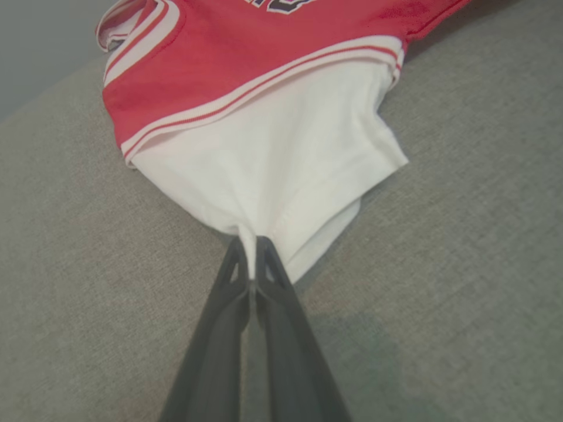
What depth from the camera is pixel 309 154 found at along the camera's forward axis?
127mm

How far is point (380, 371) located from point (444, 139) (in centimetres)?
10.9

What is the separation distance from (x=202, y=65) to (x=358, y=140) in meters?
0.107

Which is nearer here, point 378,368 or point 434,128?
point 378,368

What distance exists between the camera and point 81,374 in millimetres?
122

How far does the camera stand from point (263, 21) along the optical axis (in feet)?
0.585

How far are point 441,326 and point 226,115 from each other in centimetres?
13.7

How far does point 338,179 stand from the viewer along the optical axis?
12.5 centimetres

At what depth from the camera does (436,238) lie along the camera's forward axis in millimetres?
129

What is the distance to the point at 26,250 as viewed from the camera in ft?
0.503

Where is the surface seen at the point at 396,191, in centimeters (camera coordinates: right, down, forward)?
(5.2, -0.9, 13.8)

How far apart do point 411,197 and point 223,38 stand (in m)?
0.146

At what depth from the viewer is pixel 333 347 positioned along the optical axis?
11.7 centimetres

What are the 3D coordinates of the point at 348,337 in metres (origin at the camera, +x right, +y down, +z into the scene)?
(0.026, 0.050, 0.118)

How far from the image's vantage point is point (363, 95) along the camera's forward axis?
0.139 meters

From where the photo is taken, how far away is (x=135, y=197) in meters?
0.156

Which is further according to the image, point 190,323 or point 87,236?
point 87,236

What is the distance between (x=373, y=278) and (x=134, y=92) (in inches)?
6.77

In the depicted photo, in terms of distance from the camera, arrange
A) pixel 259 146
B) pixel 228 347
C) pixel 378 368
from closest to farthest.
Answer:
pixel 228 347, pixel 378 368, pixel 259 146

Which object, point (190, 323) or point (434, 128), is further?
point (434, 128)

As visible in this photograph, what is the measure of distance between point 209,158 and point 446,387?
0.135m

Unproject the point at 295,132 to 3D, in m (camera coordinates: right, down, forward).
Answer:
(0.006, -0.036, 0.134)

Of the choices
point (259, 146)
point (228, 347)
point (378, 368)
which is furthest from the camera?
point (259, 146)
